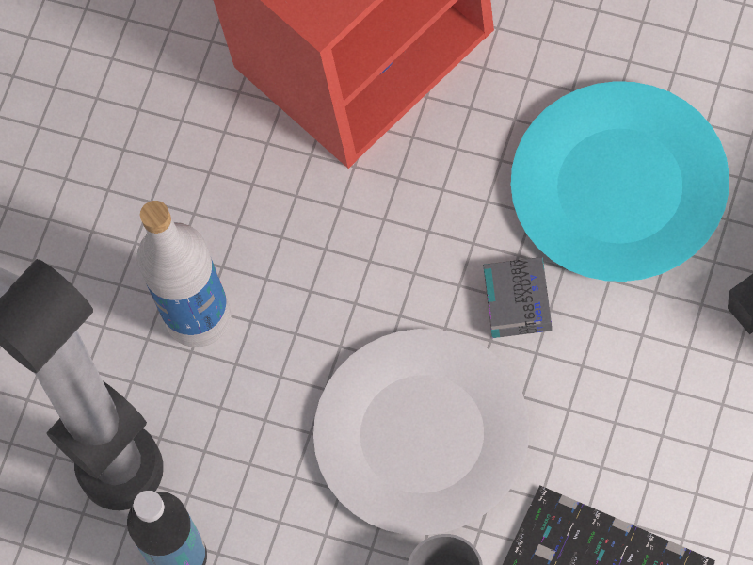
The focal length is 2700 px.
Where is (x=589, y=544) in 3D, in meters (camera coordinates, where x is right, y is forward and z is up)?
(0.230, 2.917, -0.283)

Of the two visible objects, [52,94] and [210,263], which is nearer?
[210,263]

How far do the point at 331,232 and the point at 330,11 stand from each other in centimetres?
33.1

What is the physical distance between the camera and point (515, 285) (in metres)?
3.01

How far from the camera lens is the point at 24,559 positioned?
2977mm

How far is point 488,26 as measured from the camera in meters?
3.14

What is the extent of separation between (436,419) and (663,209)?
1.164 ft

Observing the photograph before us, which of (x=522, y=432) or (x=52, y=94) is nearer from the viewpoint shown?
(x=522, y=432)

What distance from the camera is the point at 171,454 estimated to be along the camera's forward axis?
9.863 ft

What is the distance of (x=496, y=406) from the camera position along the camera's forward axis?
2.98 meters

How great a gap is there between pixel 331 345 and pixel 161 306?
0.21 meters

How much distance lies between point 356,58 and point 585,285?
36.3 cm

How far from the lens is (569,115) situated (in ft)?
10.16

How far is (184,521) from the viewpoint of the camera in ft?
9.27

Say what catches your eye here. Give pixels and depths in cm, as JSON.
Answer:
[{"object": "plate", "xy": [421, 431], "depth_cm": 298.6}]

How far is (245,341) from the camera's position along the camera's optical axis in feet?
10.00

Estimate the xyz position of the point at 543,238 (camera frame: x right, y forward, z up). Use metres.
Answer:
(0.188, 3.042, 0.049)
